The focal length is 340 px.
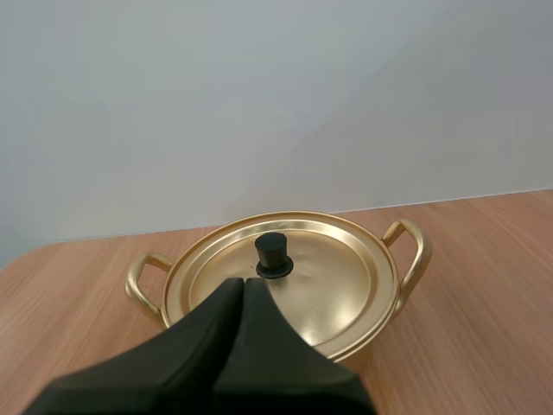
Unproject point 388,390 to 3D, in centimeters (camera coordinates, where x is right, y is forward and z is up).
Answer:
(7.3, 23.1, -12.7)

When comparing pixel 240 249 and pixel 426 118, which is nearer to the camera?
pixel 240 249

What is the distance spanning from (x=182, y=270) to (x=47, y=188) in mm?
279

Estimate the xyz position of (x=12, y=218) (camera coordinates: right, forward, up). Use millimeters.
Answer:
(-345, 424, -15)

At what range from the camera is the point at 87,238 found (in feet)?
1.47

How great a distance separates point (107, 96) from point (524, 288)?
448mm

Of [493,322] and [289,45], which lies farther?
[289,45]

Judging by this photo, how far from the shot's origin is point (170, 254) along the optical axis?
40.3cm

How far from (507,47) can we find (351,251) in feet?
0.99

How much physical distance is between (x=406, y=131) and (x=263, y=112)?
0.560 ft

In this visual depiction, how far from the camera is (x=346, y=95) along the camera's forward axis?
14.67 inches

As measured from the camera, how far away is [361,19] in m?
0.33

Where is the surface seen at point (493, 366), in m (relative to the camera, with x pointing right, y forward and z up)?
(0.150, 0.237, -0.114)

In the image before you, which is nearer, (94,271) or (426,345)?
(426,345)

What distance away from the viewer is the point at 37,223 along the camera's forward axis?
0.43 m

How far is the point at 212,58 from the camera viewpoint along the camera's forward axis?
0.34m

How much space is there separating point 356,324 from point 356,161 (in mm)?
265

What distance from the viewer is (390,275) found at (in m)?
0.22

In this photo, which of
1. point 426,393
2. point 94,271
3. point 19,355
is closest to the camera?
point 426,393

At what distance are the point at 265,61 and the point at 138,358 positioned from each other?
0.34 meters

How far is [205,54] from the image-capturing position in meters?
0.34

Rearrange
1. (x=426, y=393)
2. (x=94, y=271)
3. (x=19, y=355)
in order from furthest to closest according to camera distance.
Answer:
1. (x=94, y=271)
2. (x=19, y=355)
3. (x=426, y=393)

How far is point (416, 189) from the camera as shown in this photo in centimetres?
43.9
